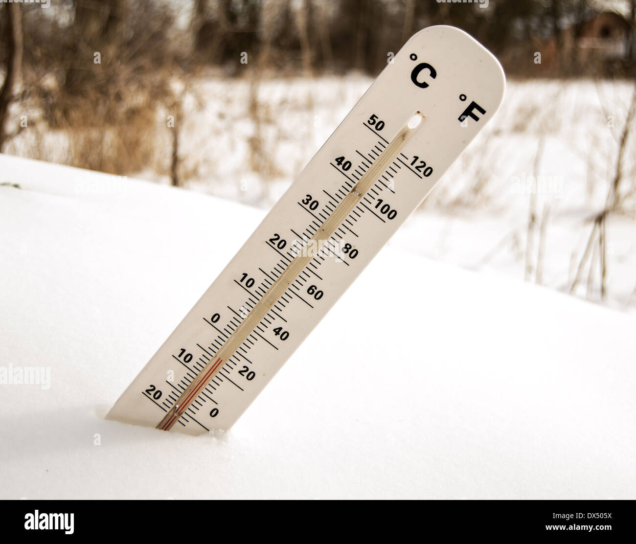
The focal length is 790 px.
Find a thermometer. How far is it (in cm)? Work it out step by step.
Pixel: (320, 236)
Endpoints: (155, 427), (479, 45)
Size in pixels = sqrt((479 - 155)^2 + (427 - 45)^2) = 501 px
Real size ≈ 16.5 cm
Depth = focal length * real size / size in pixels = 790 * 16.5 / 501 = 26.0 cm
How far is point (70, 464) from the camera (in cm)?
25.8
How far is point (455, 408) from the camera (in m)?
0.283
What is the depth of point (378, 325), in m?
0.312
